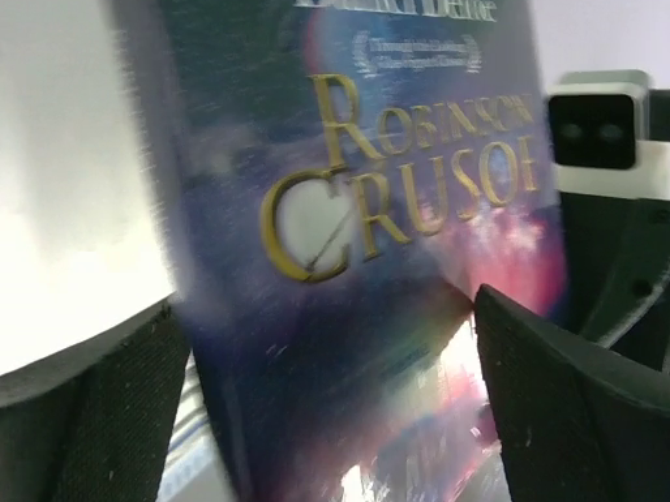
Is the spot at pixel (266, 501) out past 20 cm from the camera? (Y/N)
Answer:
N
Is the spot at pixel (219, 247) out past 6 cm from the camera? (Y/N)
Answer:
Y
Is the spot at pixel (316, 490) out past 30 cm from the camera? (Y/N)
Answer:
N
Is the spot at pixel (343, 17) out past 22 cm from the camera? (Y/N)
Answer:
N
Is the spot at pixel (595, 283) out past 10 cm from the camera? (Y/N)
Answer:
Y
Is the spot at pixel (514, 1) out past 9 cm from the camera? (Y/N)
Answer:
Y
